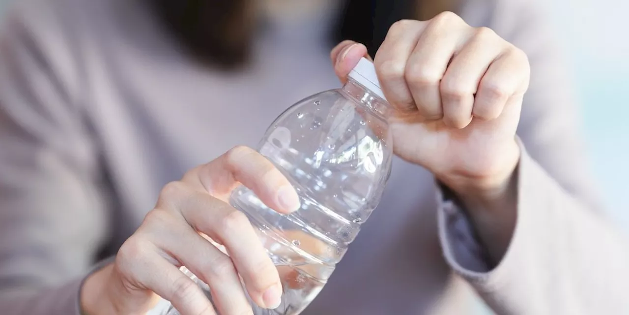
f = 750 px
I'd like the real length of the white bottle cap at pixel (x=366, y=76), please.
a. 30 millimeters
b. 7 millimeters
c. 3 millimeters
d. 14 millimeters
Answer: a
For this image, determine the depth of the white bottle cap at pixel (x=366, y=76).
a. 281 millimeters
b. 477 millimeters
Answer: b
